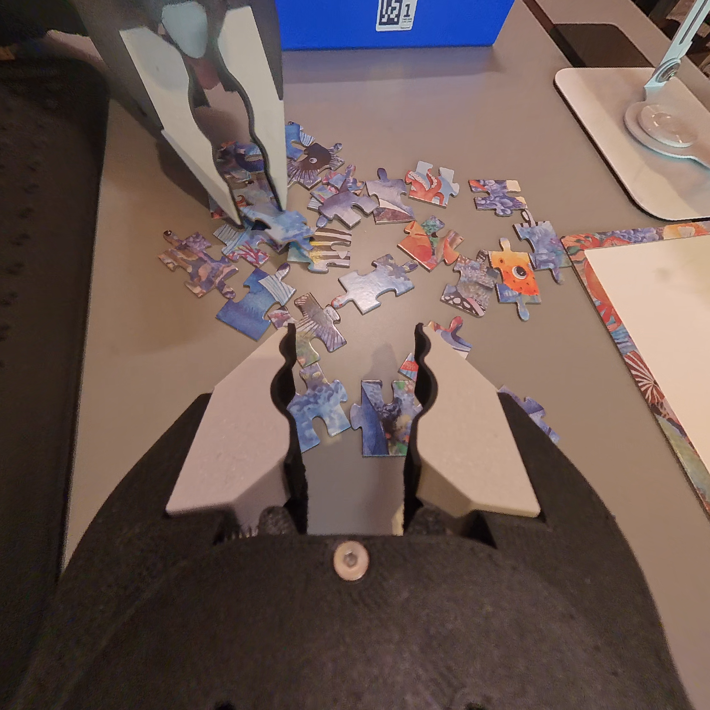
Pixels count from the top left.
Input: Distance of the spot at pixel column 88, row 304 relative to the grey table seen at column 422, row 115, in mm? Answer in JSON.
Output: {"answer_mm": 334}
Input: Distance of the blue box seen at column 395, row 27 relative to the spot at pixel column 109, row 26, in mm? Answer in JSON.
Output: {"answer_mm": 299}
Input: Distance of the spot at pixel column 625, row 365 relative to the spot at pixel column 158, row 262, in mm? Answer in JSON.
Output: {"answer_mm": 342}
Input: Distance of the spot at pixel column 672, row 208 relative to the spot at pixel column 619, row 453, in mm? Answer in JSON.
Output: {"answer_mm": 246}
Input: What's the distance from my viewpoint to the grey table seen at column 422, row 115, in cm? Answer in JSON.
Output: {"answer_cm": 29.7}
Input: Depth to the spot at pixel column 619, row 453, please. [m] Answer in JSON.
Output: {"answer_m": 0.190}
